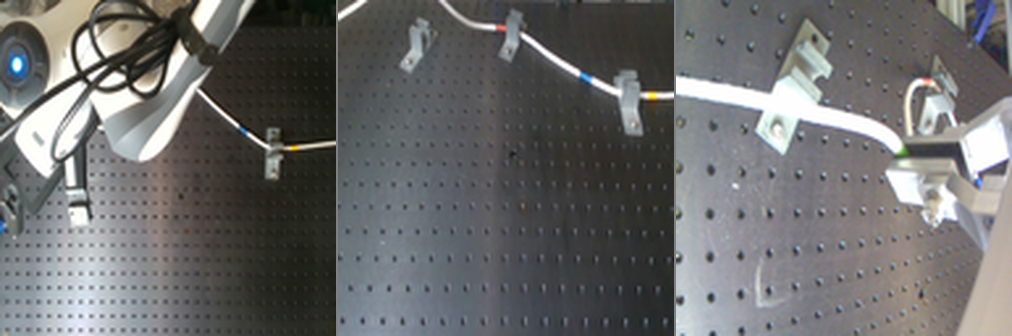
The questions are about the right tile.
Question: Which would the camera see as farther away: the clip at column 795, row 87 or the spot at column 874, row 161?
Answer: I think the spot at column 874, row 161.

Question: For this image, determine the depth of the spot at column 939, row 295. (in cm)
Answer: Close to 38.4 cm.

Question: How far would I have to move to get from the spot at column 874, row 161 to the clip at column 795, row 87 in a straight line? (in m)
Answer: I get 0.115 m.

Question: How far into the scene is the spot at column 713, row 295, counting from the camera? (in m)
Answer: Depth: 0.205 m.

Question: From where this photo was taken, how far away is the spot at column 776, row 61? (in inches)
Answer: Close to 8.9 in.

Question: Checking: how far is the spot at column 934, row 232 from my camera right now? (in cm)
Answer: 36.7 cm, roughly.

